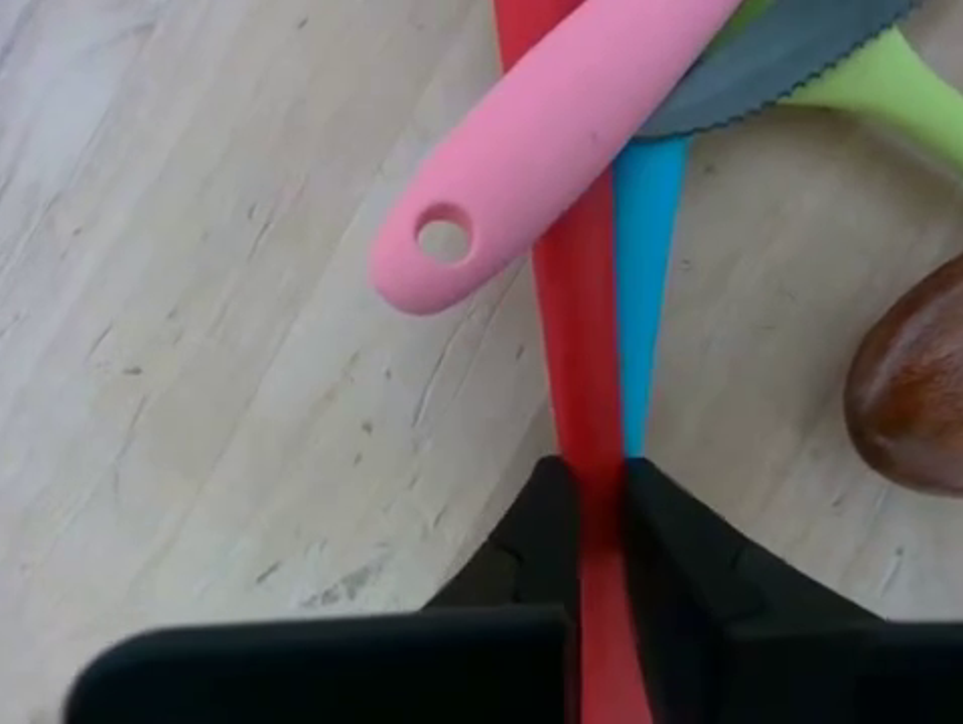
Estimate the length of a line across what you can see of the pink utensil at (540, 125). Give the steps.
Actual size ≈ 1.7 cm
Endpoints: (498, 83), (594, 179)
Size in the image = √((594 - 498)² + (179 - 83)²) = 136 px
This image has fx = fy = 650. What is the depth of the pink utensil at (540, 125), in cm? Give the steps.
Depth = focal length × actual size / size in the image = 650 × 1.7 / 136 = 8.1 cm
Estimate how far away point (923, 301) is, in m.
0.106
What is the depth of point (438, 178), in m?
0.078
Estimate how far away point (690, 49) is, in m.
0.088
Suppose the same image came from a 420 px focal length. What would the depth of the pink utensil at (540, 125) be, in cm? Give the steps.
Depth = focal length × actual size / size in the image = 420 × 1.7 / 136 = 5.2 cm
